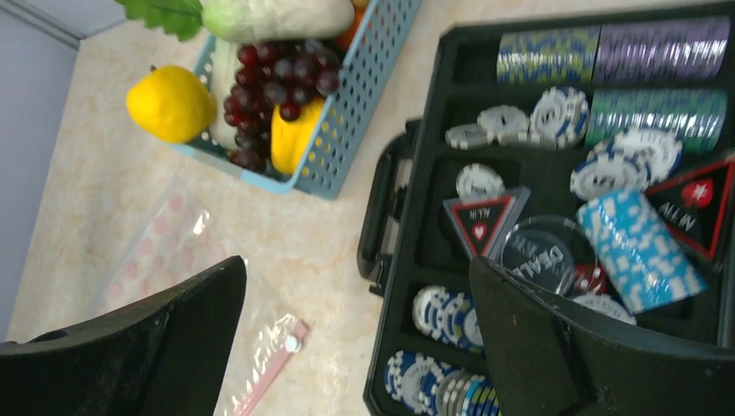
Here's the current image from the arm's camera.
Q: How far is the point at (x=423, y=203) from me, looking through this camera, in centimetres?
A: Close to 30 cm.
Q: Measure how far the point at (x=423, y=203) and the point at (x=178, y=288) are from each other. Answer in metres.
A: About 0.22 m apart.
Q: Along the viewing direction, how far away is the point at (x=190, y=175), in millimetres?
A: 519 mm from the camera.
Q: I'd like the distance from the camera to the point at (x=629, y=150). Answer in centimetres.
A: Close to 23 cm.
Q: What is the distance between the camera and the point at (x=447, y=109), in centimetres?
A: The depth is 32 cm.
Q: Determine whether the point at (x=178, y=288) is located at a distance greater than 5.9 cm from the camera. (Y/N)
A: Y
